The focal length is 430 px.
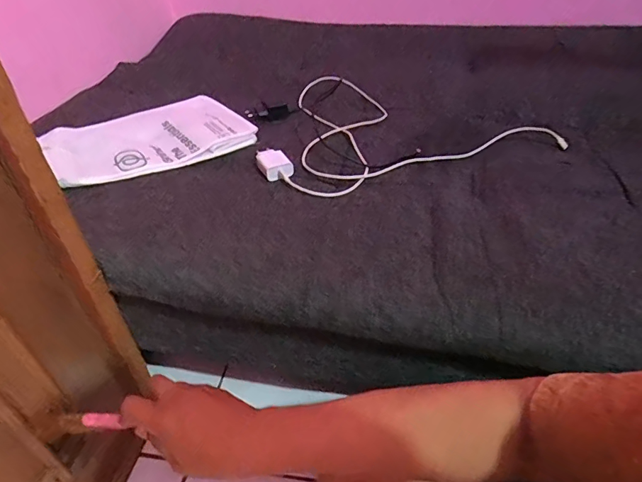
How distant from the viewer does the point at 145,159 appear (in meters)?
0.664

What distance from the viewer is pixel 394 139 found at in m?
0.725

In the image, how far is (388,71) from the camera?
1.027m

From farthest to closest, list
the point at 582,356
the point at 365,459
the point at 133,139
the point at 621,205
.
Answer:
the point at 133,139 > the point at 621,205 > the point at 582,356 > the point at 365,459

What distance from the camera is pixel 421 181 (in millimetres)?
630

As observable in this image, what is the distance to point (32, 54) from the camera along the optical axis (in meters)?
0.963

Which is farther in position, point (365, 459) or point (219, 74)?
point (219, 74)

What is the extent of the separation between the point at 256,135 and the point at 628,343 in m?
0.609

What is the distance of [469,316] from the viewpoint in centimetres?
44.8

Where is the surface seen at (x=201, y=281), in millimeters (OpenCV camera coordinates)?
(-135, 46, 482)

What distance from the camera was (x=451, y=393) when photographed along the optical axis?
36.9 cm

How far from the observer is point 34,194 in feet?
1.362

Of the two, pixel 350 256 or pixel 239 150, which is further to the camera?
pixel 239 150

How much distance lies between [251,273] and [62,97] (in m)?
0.824

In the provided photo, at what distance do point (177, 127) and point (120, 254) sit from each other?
1.084 feet

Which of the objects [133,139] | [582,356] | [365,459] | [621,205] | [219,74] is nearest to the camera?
[365,459]

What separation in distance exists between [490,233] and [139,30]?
141.2 centimetres

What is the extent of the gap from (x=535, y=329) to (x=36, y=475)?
1.811ft

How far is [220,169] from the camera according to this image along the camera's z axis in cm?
67.0

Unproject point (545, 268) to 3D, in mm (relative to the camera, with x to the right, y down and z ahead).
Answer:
(248, 31, 470)

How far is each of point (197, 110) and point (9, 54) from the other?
0.511m

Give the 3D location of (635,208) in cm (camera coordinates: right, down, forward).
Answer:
(42.0, -4.4, 57.0)

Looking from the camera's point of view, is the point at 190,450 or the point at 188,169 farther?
the point at 188,169
